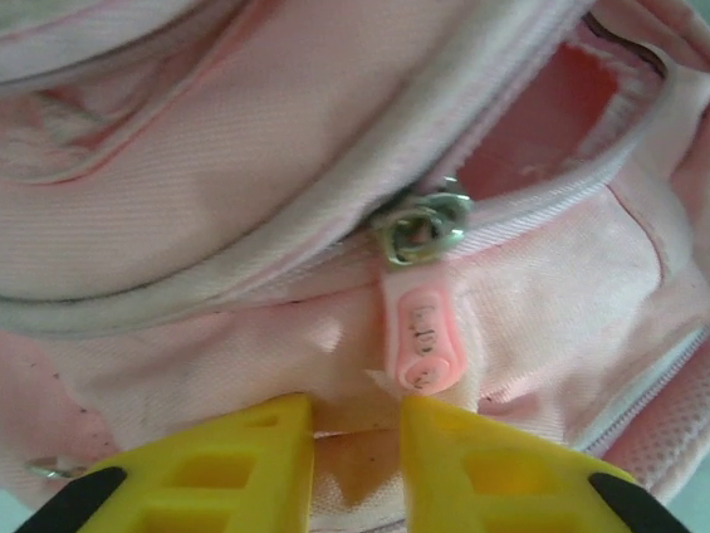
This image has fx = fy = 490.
**At which pixel can you see a metal slider, and how far away, in mm?**
<424, 231>, 75 mm

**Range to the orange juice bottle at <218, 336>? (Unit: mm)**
No orange juice bottle in this image

